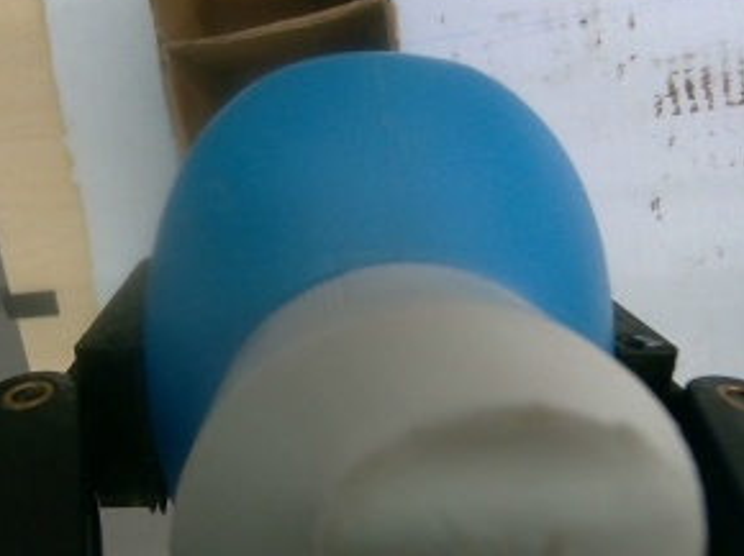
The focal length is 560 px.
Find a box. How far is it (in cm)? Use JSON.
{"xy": [262, 3], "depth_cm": 38.1}
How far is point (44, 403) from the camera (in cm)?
8.1
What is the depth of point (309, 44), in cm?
24.6
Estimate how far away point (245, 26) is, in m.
0.384
